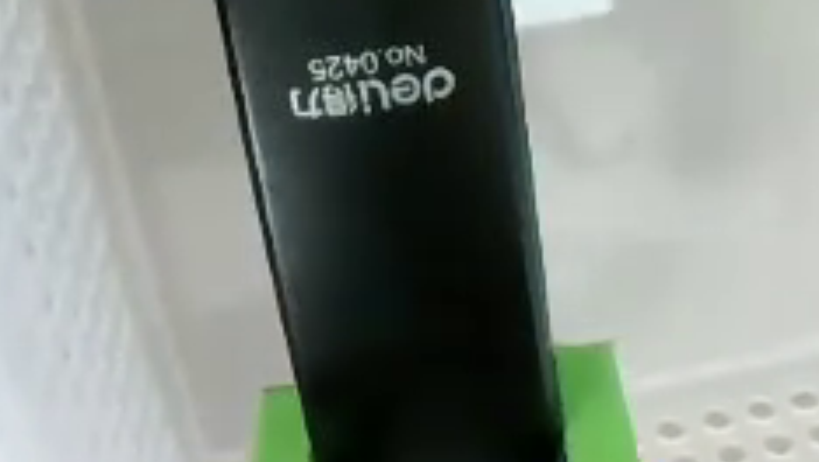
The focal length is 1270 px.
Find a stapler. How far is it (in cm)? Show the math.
Location: (411, 274)
Edge pixels: (277, 307), (541, 274)
Size in the image = √((541 − 277)² + (307 − 274)²) = 266 px
Physical size ≈ 2.7 cm
Distance = focal length × physical size / size in the image = 1270 × 2.7 / 266 = 12.9 cm
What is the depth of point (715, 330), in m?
0.30
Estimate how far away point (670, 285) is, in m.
0.29
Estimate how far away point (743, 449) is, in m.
0.29
